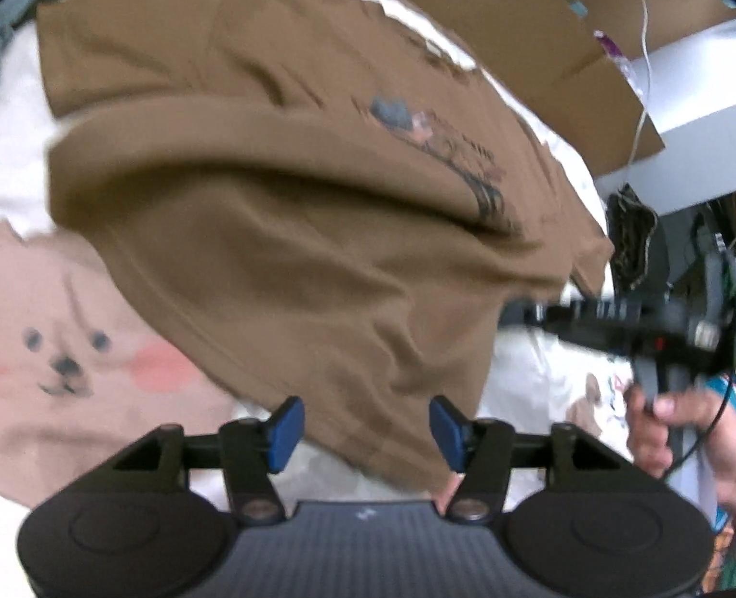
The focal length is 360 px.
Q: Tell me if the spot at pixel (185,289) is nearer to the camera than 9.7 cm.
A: No
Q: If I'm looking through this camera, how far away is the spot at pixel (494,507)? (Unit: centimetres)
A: Roughly 5.9 cm.
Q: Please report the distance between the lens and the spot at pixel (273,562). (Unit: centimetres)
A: It's roughly 4.5 cm from the lens.
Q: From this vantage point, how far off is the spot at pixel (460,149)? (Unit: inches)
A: The spot at pixel (460,149) sits about 14.4 in away.
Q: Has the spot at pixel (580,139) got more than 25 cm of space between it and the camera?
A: Yes
